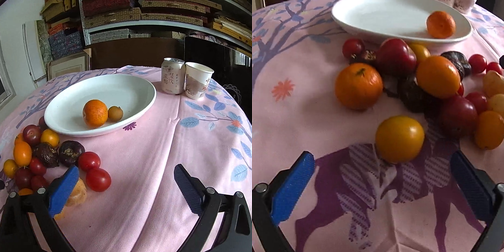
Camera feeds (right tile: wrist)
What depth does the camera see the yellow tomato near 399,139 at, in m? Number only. 0.115
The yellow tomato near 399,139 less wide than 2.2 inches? Yes.
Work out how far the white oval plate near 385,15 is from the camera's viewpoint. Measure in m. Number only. 0.303
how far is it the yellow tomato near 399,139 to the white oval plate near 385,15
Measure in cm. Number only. 28.1
